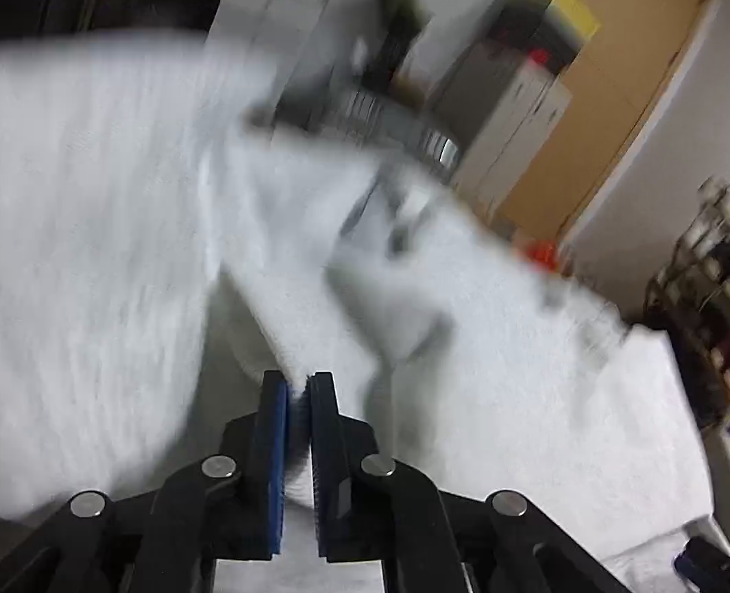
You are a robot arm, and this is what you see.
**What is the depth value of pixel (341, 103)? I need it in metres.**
1.191 metres

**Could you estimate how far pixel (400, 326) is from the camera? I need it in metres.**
0.222 metres

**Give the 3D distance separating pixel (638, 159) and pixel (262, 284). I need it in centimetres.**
250.0 centimetres

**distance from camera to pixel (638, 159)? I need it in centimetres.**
194.0 centimetres

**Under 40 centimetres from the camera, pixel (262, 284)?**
yep

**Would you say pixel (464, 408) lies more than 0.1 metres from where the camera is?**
yep

